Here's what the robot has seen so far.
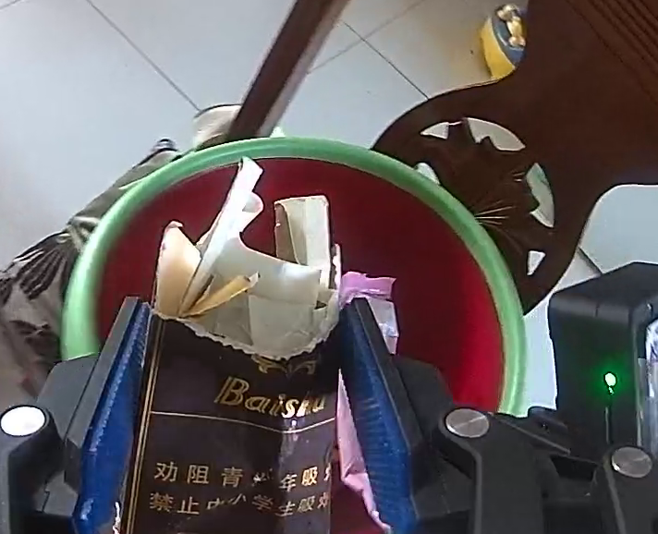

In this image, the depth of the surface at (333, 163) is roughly 13.5 inches.
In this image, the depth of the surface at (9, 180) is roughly 36.7 inches.
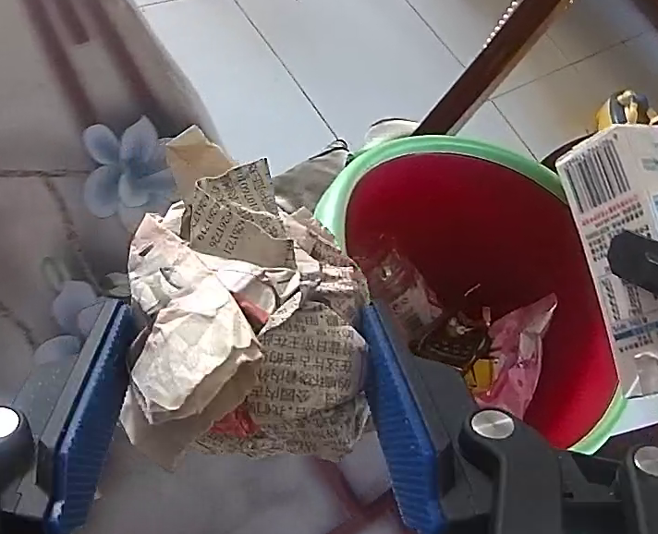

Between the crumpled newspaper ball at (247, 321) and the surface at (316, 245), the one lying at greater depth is the surface at (316, 245).
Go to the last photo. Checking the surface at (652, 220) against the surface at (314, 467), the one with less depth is the surface at (652, 220).
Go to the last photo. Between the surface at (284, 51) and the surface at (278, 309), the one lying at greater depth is the surface at (284, 51).
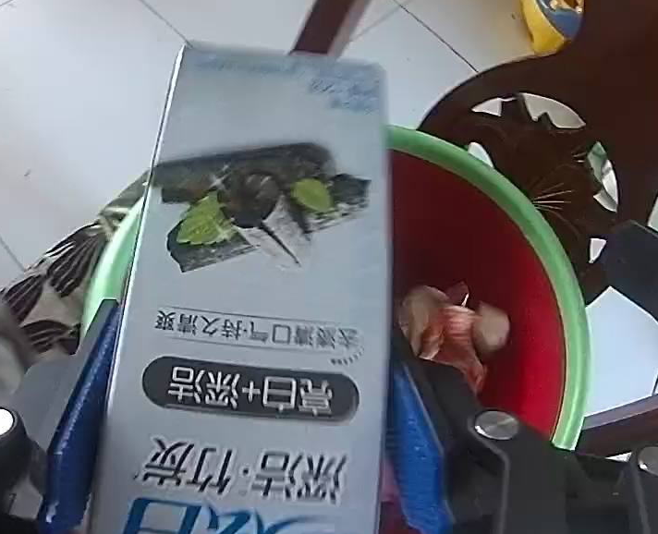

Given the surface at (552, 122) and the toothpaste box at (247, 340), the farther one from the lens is the surface at (552, 122).
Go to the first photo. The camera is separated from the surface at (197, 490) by 4.2 inches.
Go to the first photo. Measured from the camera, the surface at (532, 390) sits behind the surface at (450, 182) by 34.7 inches.
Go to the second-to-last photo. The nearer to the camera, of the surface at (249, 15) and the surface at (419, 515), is the surface at (419, 515).
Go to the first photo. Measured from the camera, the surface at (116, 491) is 3.2 inches away.
